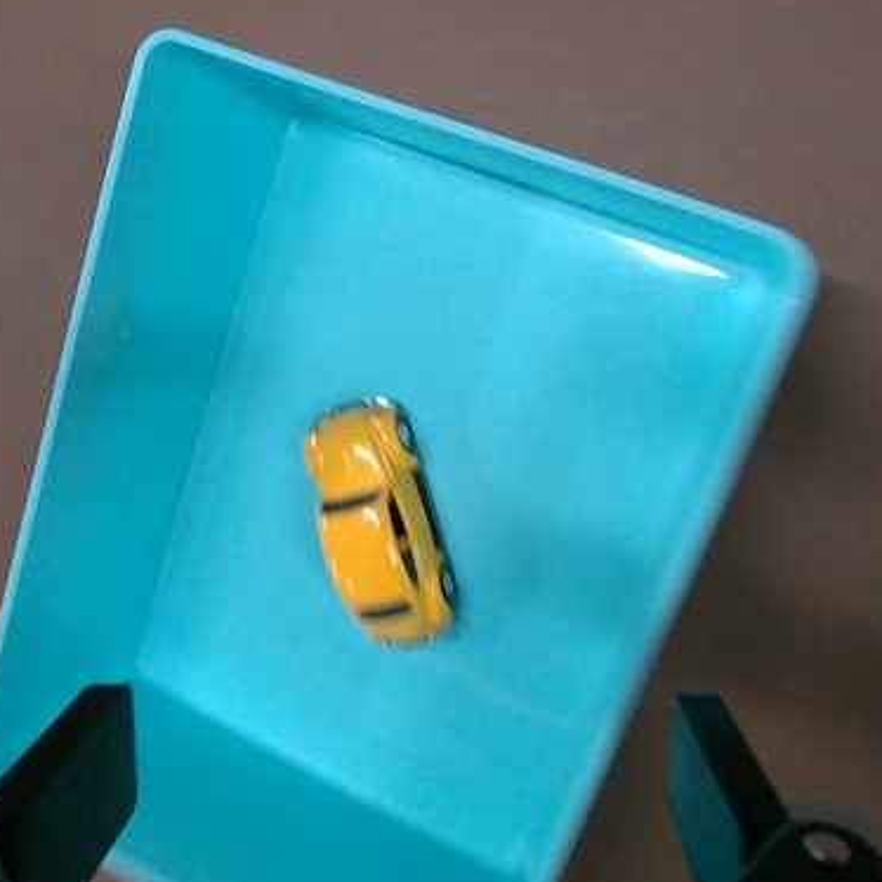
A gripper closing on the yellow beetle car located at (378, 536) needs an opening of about 4.9 cm.
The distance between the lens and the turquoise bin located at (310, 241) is 41.9 cm.
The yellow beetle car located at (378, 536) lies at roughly 38.3 cm from the camera.
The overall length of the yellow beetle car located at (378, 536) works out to 10.8 cm.
